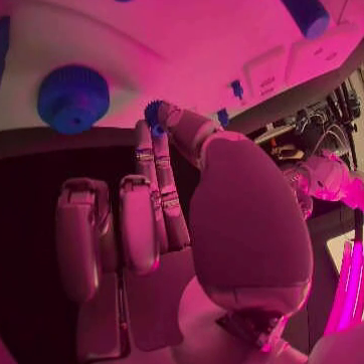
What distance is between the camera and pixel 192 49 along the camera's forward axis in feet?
0.276

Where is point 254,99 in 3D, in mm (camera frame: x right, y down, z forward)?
(136, -126, 215)

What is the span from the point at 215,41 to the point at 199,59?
0.021m

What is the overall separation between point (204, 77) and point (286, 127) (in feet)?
5.172

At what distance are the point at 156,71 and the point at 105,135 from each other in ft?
0.417

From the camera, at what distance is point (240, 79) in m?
0.144

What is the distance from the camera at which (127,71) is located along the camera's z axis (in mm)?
89

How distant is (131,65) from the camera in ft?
0.283

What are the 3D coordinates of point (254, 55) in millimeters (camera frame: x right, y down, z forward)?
(74, -106, 104)

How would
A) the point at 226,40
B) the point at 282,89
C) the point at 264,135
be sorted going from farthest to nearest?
1. the point at 264,135
2. the point at 282,89
3. the point at 226,40

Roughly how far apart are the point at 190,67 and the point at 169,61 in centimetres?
2.4

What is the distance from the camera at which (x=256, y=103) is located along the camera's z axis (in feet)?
0.819

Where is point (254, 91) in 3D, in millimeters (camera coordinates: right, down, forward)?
(112, -113, 175)

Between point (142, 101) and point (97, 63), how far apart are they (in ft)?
0.223

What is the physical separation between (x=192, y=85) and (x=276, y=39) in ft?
0.328

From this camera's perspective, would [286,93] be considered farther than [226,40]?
Yes

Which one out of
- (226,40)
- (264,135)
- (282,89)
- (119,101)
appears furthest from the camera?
(264,135)

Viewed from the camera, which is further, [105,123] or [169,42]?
[105,123]

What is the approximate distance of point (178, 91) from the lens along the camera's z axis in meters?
0.140

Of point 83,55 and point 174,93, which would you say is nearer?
point 83,55

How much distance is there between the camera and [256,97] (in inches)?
8.20

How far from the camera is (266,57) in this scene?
103mm

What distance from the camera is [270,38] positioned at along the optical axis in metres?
0.081
